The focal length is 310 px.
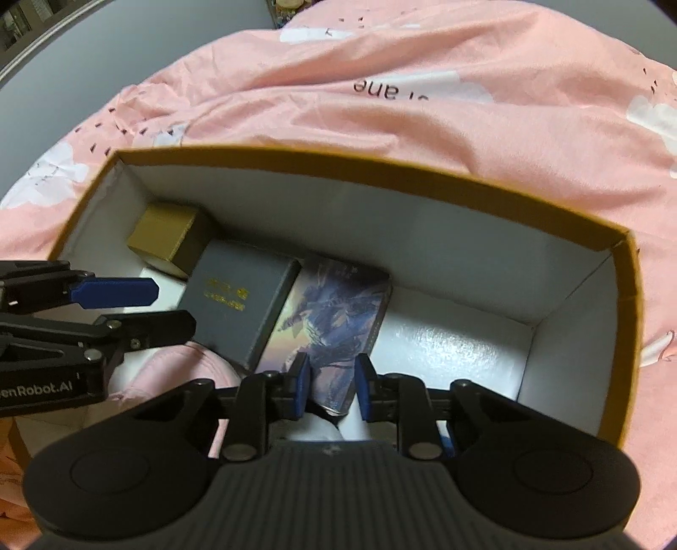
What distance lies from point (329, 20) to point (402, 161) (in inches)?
22.98

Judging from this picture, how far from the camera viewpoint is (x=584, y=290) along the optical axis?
105 millimetres

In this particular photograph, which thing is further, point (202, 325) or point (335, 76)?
point (335, 76)

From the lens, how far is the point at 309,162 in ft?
0.399

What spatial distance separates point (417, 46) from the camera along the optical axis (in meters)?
0.269

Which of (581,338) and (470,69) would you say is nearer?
(581,338)

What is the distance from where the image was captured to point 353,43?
0.284m

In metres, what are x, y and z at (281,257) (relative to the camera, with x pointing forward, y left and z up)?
(0.198, 0.034, 0.017)

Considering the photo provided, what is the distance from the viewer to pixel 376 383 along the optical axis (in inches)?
4.13

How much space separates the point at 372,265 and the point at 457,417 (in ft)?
0.407

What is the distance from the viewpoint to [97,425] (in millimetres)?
52

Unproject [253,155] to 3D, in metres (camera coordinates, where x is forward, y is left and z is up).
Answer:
(0.130, 0.036, 0.058)

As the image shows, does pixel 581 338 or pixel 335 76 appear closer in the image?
pixel 581 338

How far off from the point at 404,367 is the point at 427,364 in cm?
1.4

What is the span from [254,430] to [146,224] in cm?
20.2

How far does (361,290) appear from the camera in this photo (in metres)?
0.186

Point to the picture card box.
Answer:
(334, 320)

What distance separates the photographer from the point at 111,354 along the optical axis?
3.85 inches
